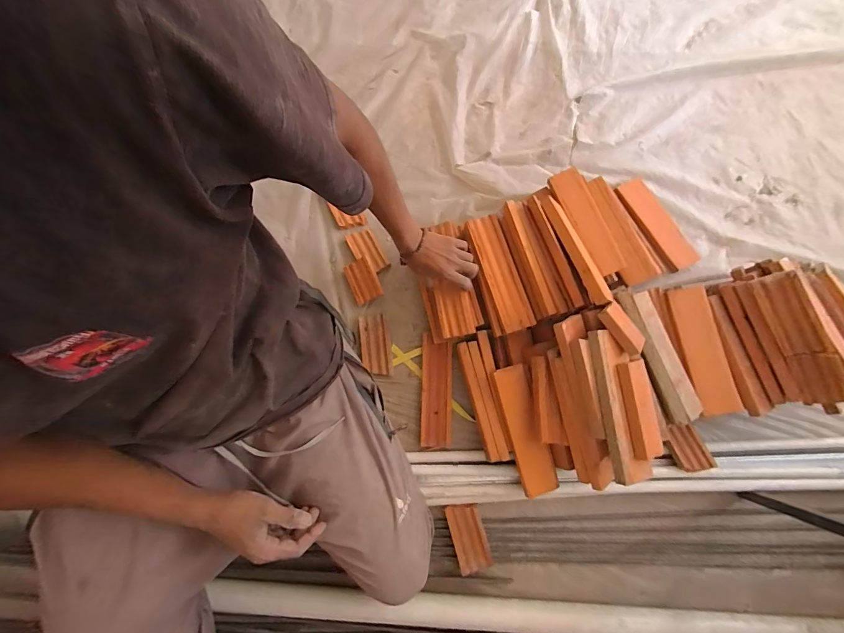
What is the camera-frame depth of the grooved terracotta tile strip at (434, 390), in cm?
75.4
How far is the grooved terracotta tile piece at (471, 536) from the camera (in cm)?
67.6
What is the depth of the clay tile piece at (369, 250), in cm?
80.9
